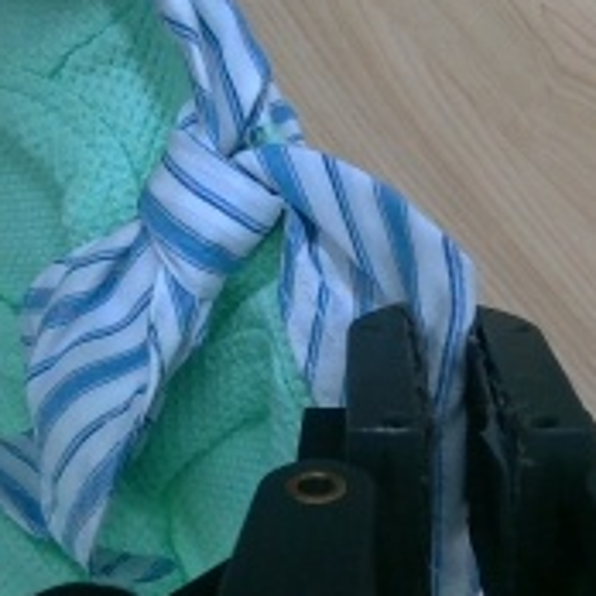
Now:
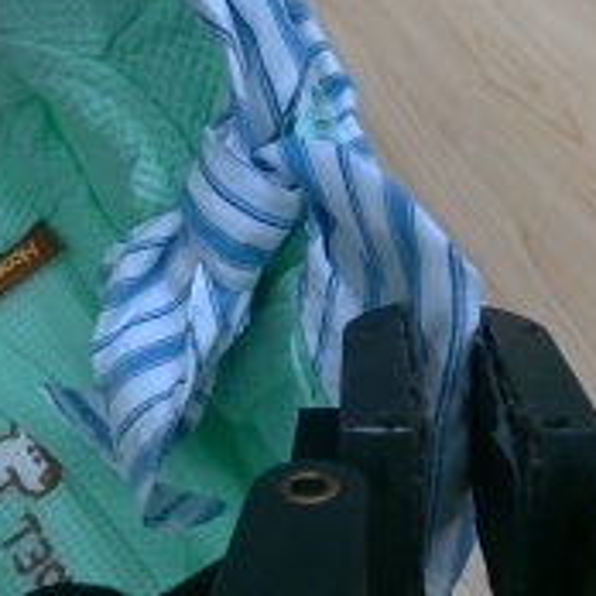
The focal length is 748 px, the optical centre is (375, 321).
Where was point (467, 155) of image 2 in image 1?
[538, 160]
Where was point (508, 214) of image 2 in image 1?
[589, 228]
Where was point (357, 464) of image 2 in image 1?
on the gripper
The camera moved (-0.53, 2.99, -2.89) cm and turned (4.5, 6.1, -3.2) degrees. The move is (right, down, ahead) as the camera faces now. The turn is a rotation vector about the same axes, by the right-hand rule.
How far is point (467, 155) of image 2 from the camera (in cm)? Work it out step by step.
In image 1: (538, 160)
Lens distortion: small
Without the rotation = (538, 160) rotated by (-4.5, -6.1, 3.2) degrees = (461, 230)
Disparity in y = 230 - 155 = 75 px
Pixels from centre = 230 - 321 = -91 px
Depth = (focal length * move down - pixels from centre * move ahead) / disparity = (748 * 2.99 - (-91) * (-2.89)) / 75 = (2236.52 - 262.99) / 75 = 1973.53 / 75 = 26.3 cm
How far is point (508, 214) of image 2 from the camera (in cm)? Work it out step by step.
In image 1: (589, 228)
Lens distortion: small
Without the rotation = (589, 228) rotated by (-4.5, -6.1, 3.2) degrees = (507, 298)
Disparity in y = 298 - 214 = 84 px
Pixels from centre = 298 - 321 = -23 px
Depth = (focal length * move down - pixels from centre * move ahead) / disparity = (748 * 2.99 - (-23) * (-2.89)) / 84 = (2236.52 - 66.47) / 84 = 2170.05 / 84 = 25.8 cm
